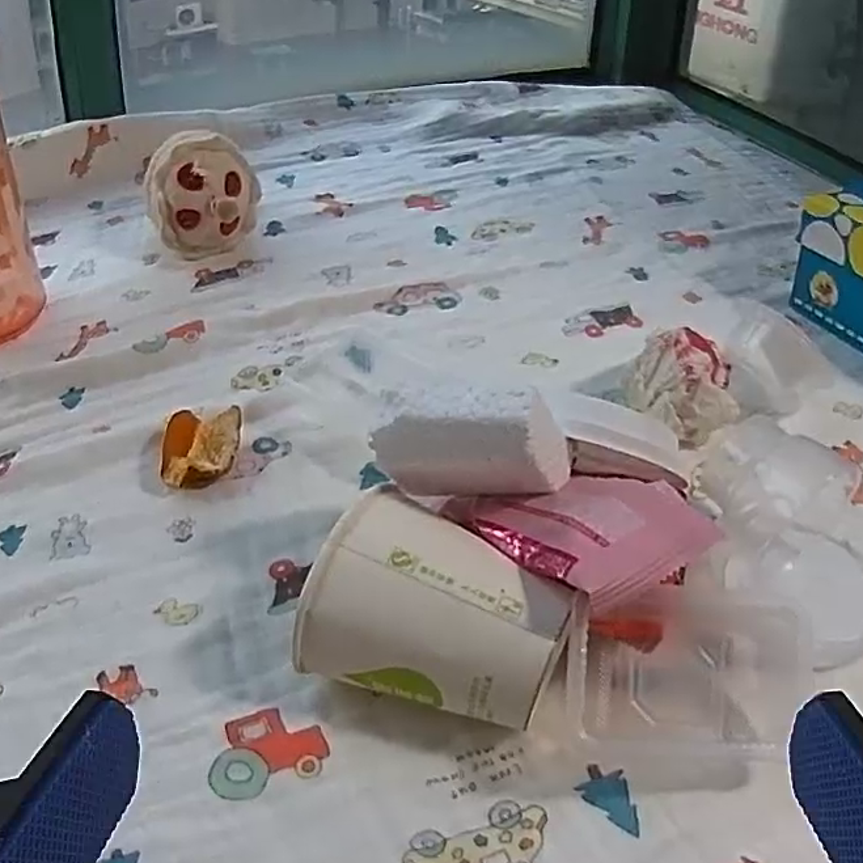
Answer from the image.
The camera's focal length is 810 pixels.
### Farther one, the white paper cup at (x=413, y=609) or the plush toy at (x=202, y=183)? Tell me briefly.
The plush toy.

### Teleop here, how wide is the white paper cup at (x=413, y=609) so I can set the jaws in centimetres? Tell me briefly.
Looks like 8.5 centimetres.

